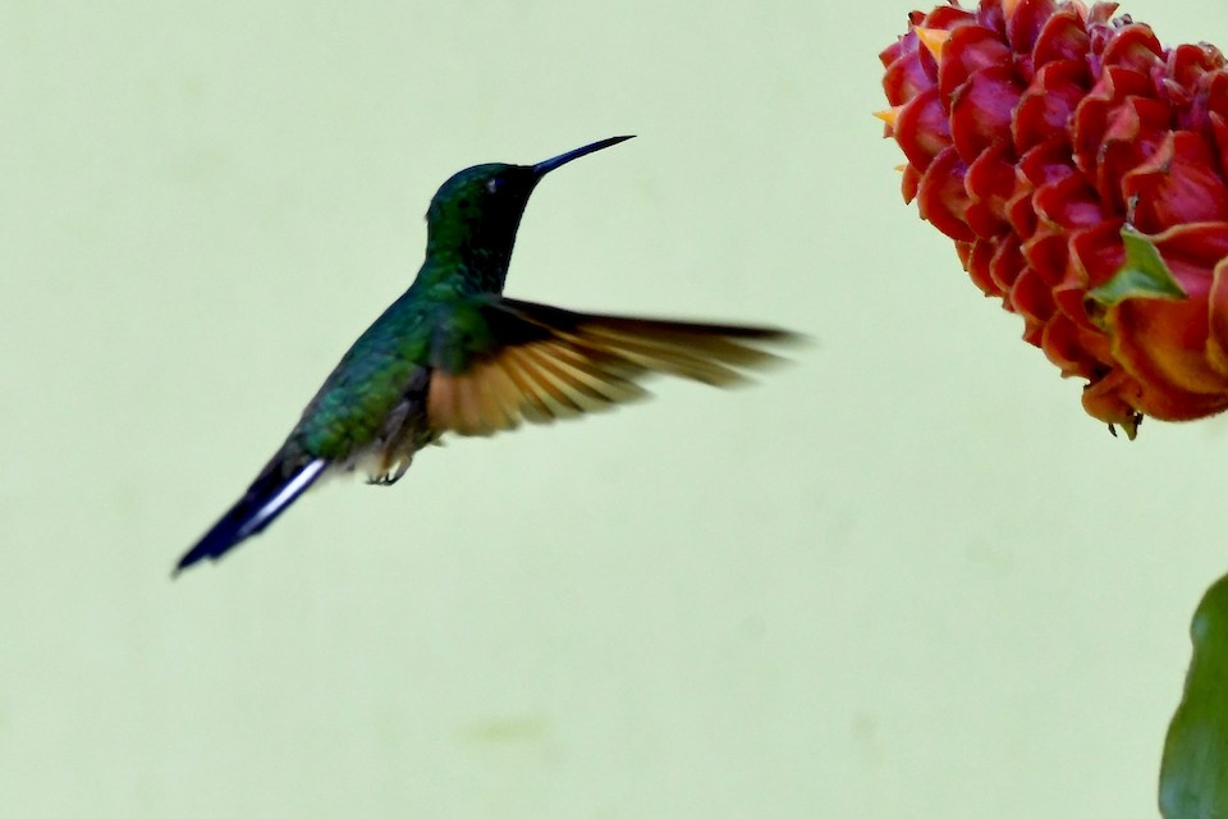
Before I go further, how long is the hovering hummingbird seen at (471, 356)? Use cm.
12.4 cm

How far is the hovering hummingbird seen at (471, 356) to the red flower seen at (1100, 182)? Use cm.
15.6 cm

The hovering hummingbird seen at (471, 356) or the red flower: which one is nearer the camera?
The red flower

